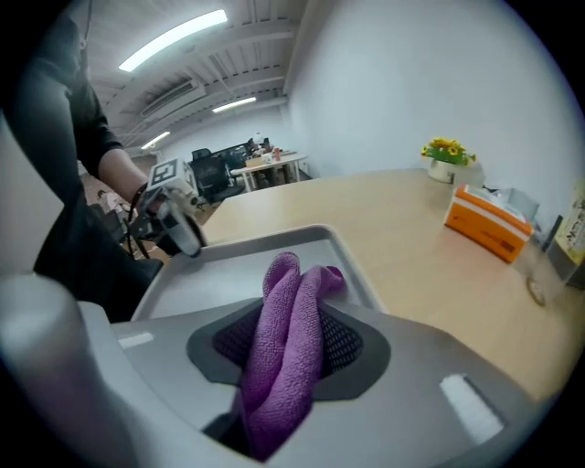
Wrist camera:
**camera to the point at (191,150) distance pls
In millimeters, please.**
Close to 3554 millimeters.

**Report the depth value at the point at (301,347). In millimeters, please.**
Around 66 millimeters.

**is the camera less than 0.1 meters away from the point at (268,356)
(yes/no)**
yes

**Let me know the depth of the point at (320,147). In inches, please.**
It's about 77.0 inches away.

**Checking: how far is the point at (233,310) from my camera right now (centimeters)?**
Estimated at 7.7 centimeters.

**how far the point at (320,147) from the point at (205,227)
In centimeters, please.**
The distance is about 220.3 centimeters.

